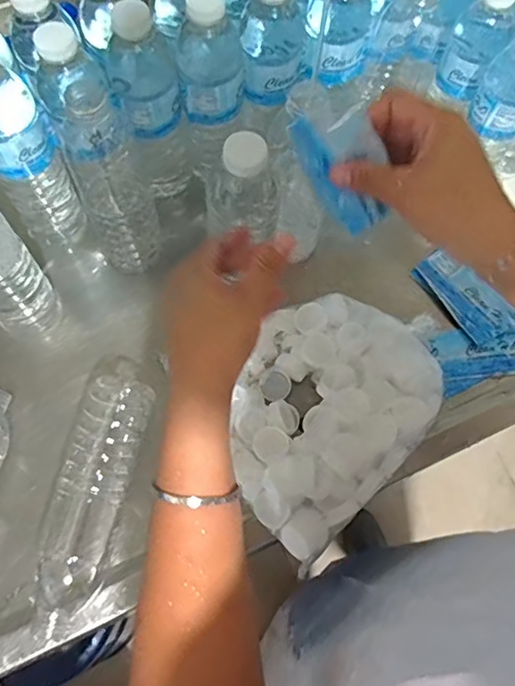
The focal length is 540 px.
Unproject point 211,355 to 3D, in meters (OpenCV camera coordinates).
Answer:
(-0.027, 0.007, 0.313)

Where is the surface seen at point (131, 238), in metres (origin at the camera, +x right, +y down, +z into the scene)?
(-0.128, -0.106, 0.546)

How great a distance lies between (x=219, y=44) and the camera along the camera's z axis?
479 mm

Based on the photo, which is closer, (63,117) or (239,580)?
(239,580)

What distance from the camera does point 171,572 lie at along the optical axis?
0.995 ft

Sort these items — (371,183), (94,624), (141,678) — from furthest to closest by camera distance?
(94,624) > (371,183) > (141,678)

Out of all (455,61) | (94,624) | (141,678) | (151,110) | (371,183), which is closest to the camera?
(141,678)

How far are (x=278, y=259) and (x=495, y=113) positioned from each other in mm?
346

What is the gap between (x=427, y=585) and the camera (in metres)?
0.325

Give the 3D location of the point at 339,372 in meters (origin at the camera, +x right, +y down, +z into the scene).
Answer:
(0.075, 0.028, 0.499)

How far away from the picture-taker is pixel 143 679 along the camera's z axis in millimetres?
290

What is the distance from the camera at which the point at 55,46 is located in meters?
0.419

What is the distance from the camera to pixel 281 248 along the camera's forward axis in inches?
13.60

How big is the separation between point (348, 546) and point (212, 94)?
1.026m

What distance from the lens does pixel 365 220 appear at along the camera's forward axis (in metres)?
0.360

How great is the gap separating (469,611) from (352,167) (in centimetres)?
25.6

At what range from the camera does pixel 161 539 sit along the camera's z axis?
1.009 ft

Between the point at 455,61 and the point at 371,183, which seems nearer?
the point at 371,183

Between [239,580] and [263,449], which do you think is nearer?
[239,580]

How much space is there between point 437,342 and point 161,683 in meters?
0.390

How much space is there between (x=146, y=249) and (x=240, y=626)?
398 mm

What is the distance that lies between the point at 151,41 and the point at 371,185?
0.811 ft

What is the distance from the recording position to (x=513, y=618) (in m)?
0.241
